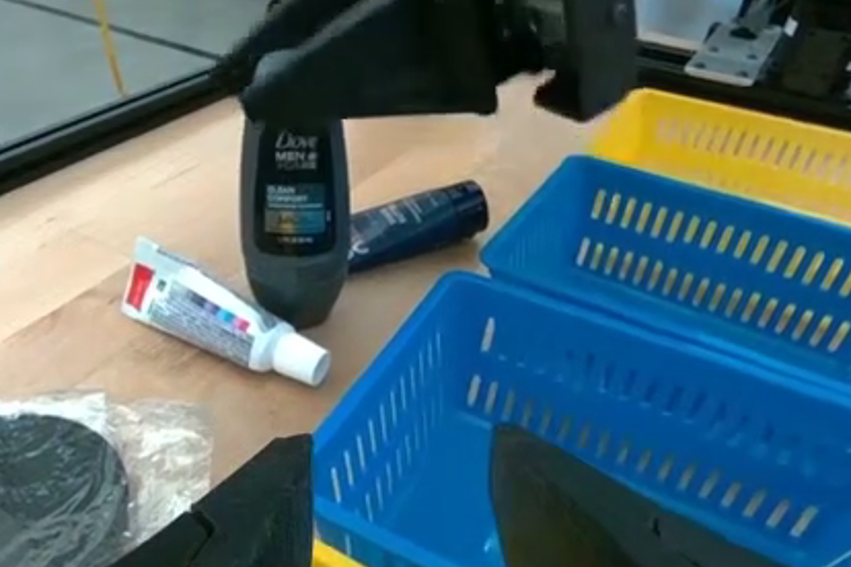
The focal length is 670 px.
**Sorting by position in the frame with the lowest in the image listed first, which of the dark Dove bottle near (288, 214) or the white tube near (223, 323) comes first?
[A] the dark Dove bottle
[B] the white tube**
B

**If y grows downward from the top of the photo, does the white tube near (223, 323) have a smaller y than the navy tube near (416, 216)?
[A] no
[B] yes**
A

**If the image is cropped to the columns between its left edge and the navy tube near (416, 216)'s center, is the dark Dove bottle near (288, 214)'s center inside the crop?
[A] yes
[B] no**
A

